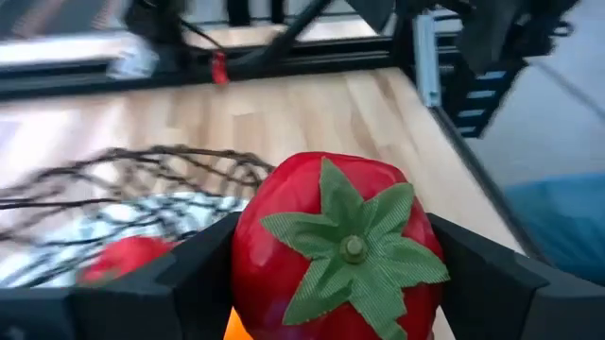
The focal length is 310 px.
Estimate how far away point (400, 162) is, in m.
0.372
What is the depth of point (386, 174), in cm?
9.7
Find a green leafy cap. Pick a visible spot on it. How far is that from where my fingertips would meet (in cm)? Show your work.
Where the fingertips would meet: at (333, 227), depth ≈ 11.0 cm
Green leafy cap: at (371, 263), depth ≈ 8.4 cm
Ahead = object depth − fingertip depth = 8.4 − 11.0 = -2.6 cm
Right of the fingertips ≈ 0.8 cm
Down from the fingertips ≈ 0.5 cm
Total distance = √(ahead² + right² + down²) = √((-2.6)² + 0.8² + 0.5²) = 2.8 cm
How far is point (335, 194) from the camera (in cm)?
8.7
